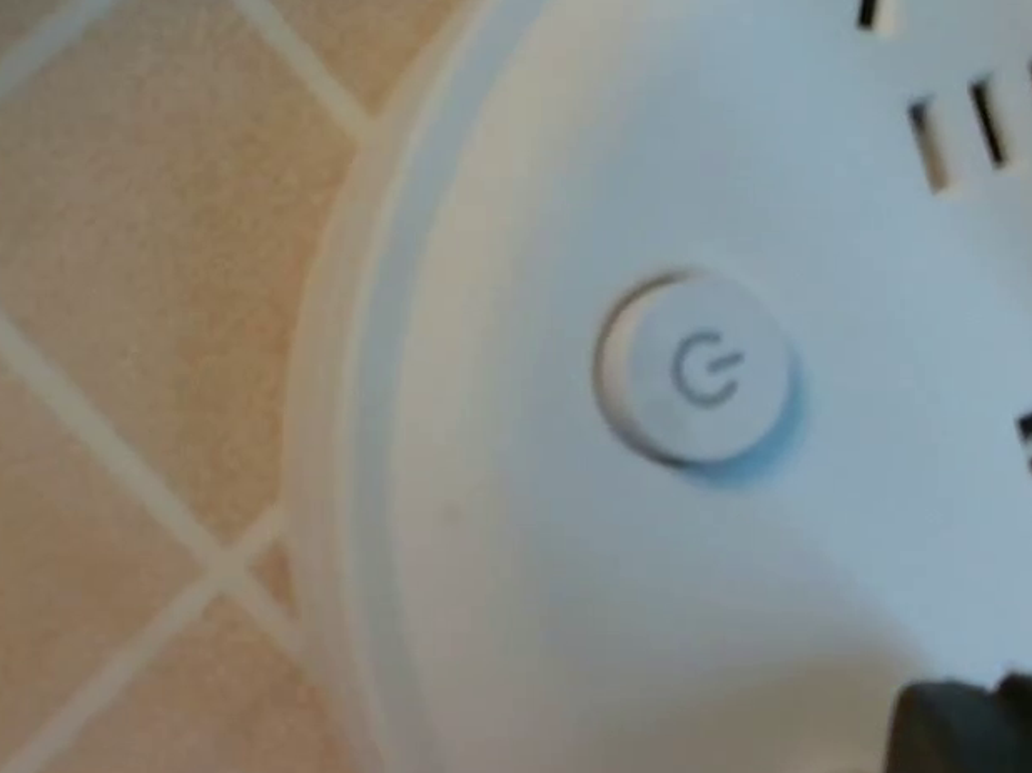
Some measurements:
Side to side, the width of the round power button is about 16 millimetres.
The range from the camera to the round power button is 121 millimetres.
